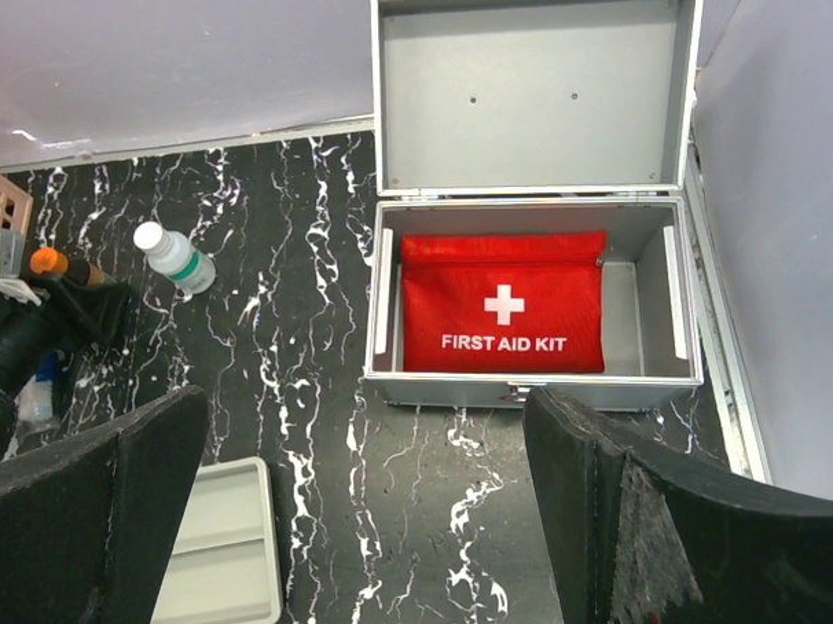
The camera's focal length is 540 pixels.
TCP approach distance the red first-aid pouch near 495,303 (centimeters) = 26
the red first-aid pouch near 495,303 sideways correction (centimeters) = right 11
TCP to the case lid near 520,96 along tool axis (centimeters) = 37
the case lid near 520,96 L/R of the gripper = right
